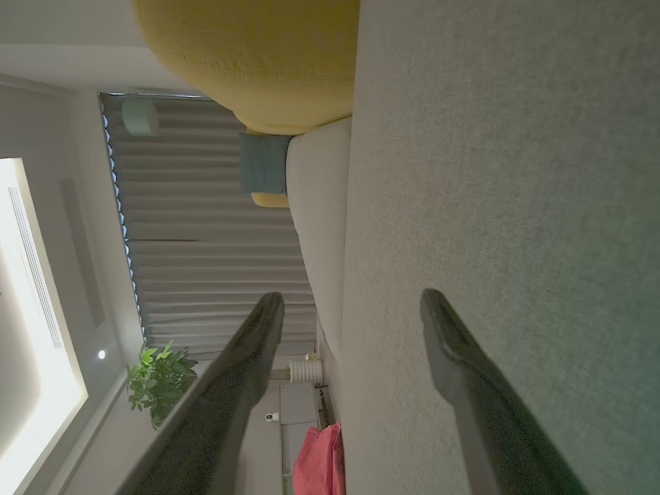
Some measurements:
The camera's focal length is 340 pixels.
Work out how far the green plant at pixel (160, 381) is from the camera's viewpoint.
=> 330.2 centimeters
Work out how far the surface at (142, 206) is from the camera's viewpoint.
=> 375.5 centimeters
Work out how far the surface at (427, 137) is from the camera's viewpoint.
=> 19.1 centimeters
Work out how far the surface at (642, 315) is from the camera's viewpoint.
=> 8.3 centimeters
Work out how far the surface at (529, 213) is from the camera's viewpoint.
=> 12.1 centimeters
